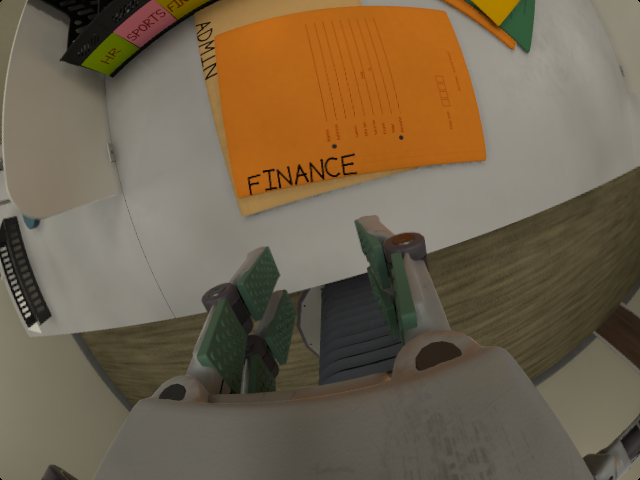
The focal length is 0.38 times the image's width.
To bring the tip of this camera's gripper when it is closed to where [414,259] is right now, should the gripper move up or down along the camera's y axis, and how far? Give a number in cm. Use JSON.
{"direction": "up", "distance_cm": 1.7}

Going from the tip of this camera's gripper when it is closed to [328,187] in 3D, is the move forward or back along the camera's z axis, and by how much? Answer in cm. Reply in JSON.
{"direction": "forward", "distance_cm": 16.9}

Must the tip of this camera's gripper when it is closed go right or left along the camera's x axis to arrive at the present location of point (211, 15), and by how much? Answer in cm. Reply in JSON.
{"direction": "left", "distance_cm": 16.6}

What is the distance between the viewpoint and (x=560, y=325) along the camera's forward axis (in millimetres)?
1257

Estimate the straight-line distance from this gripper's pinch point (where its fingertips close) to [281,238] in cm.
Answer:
20.2

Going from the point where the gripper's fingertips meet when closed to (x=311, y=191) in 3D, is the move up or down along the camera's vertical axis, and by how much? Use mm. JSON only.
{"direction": "up", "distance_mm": 85}

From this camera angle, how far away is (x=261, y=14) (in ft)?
0.746

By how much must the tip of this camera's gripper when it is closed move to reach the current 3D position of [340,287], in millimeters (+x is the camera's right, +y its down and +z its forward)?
(67, 136, 670)

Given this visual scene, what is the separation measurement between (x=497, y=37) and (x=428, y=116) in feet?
0.789

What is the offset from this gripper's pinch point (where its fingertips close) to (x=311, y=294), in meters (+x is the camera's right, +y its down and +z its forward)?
(-0.034, 0.181, 0.761)

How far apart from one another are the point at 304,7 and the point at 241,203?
30.1 centimetres

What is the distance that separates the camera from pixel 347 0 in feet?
0.722

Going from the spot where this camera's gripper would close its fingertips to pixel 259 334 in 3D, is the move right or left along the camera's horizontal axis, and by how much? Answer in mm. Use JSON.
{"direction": "left", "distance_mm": 31}

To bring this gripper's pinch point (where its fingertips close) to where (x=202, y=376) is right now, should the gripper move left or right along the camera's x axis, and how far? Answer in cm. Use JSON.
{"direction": "left", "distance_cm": 3.4}

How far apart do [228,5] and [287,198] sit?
326 millimetres

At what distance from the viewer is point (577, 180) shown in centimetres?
27.3

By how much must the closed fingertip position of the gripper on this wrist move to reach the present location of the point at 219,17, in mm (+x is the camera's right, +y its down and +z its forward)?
(-151, -355, 98)

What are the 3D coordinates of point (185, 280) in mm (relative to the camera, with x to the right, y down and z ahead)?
(-217, 65, 343)

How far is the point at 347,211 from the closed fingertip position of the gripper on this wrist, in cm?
19.4

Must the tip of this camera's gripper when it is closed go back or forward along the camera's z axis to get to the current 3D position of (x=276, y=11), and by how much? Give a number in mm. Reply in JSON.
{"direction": "forward", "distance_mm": 100}
